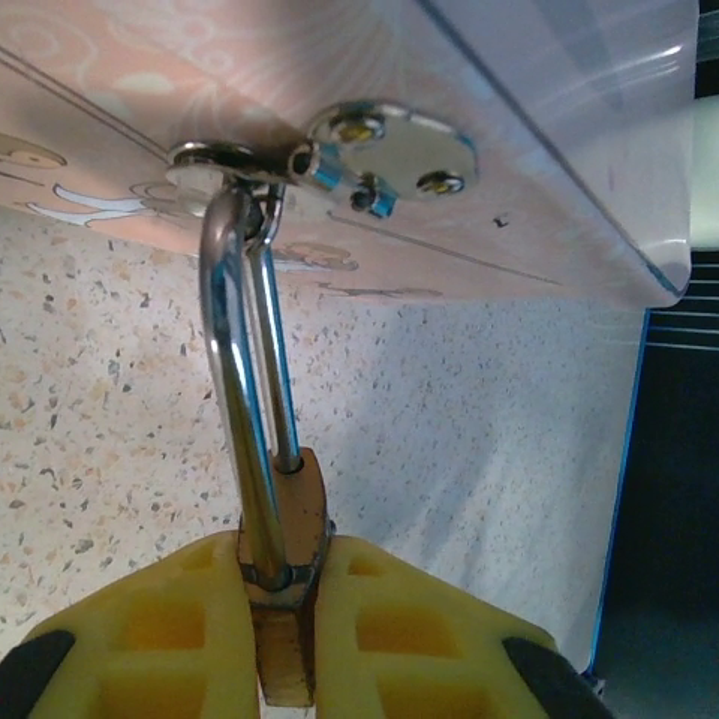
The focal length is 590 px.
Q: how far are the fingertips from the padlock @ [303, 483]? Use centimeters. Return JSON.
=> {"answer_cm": 1.5}
